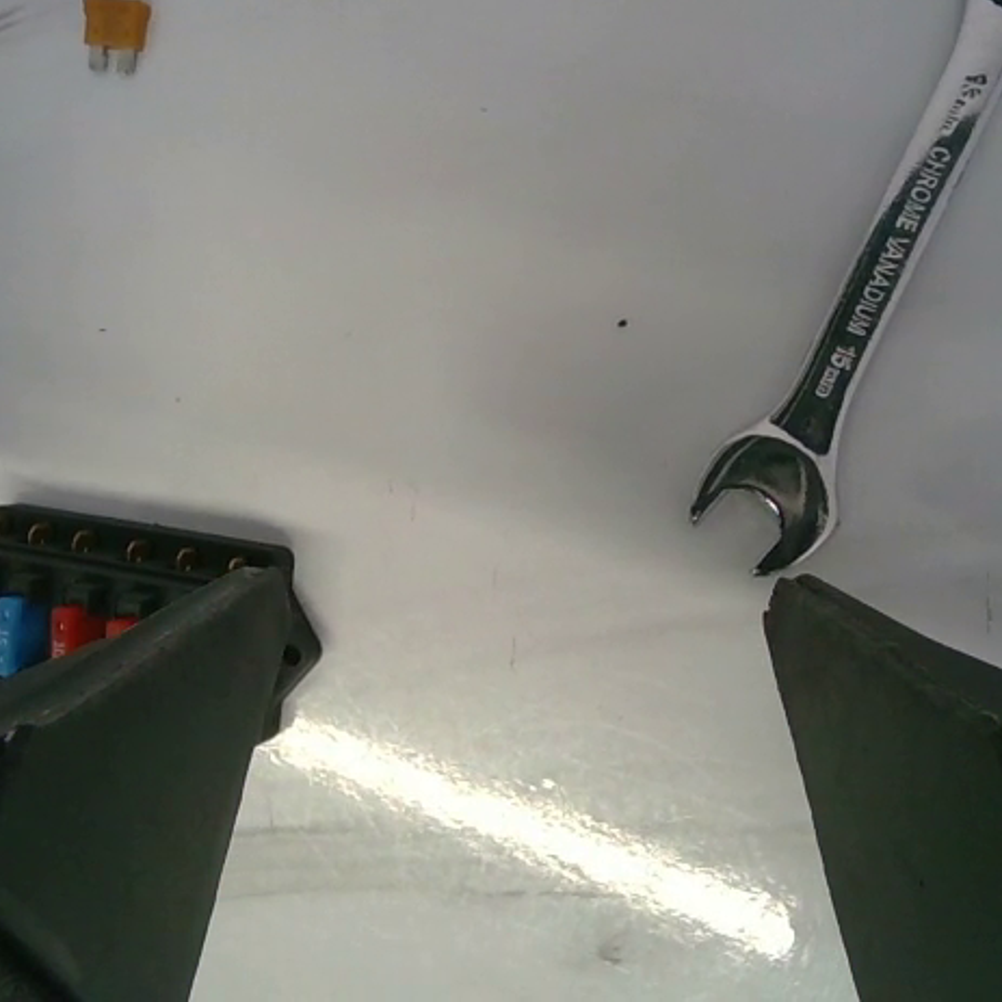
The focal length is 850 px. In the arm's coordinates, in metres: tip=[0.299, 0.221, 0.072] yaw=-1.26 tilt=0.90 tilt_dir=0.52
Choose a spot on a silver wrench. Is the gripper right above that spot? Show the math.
Silver wrench: at (780, 459)
Going straight down, the gripper lands at: (584, 561)
Error right in the image: about 0.046 m
Error up in the image: about 0.024 m
Image right, in the arm's axes = (cos(yaw), sin(yaw)) = (cos(-1.26), sin(-1.26)) = (0.306, -0.952)
Image up, in the arm's axes = (-sin(yaw), cos(yaw)) = (0.952, 0.306)
Move = error right * image right + error up * image up = 0.046 * (0.306, -0.952) + 0.024 * (0.952, 0.306) = (0.037, -0.036) m
New position = tip + move = (0.299, 0.221) + (0.037, -0.036) = (0.336, 0.185) m
Length of the move = sqrt(0.037^2 + (-0.036)^2) = 0.052 m
Lined up (within 0.02 m)? 0.052 >= 0.02, so no
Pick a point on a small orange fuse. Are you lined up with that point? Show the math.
Small orange fuse: at (115, 18)
Going straight down, the gripper lands at: (584, 561)
Error right in the image: about -0.129 m
Error up in the image: about 0.148 m
Image right, in the arm's axes = (cos(yaw), sin(yaw)) = (cos(-1.26), sin(-1.26)) = (0.306, -0.952)
Image up, in the arm's axes = (-sin(yaw), cos(yaw)) = (0.952, 0.306)
Move = error right * image right + error up * image up = -0.129 * (0.306, -0.952) + 0.148 * (0.952, 0.306) = (0.101, 0.168) m
New position = tip + move = (0.299, 0.221) + (0.101, 0.168) = (0.400, 0.389) m
Length of the move = sqrt(0.101^2 + 0.168^2) = 0.196 m
Lined up (within 0.02 m)? 0.196 >= 0.02, so no
